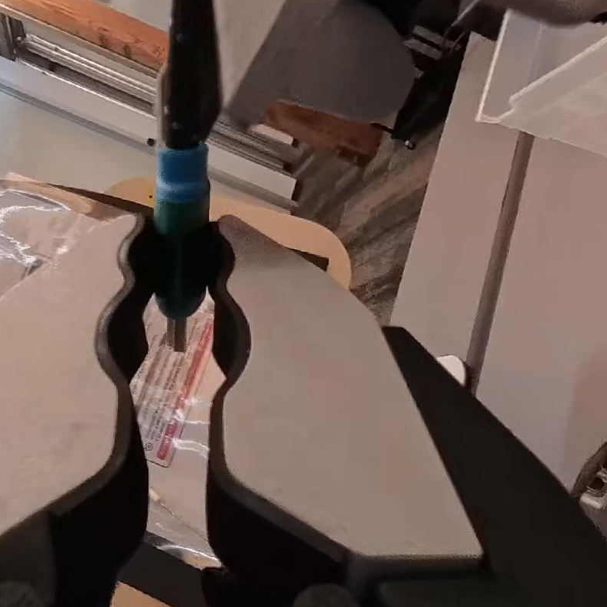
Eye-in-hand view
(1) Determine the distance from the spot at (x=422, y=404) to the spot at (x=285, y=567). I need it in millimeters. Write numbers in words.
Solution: twenty-nine millimetres
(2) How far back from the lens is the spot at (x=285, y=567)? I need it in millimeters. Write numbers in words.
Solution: seventy-one millimetres
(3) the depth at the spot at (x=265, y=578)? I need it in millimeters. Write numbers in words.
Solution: seventy-four millimetres
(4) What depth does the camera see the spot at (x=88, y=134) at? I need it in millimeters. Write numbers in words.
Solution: four thousand one hundred fifty-nine millimetres
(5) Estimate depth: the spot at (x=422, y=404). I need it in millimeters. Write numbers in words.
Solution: eighty-seven millimetres
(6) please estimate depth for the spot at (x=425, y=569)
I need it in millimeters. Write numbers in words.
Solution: sixty-nine millimetres
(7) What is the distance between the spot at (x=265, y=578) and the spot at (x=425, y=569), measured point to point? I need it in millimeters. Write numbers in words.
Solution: eighteen millimetres
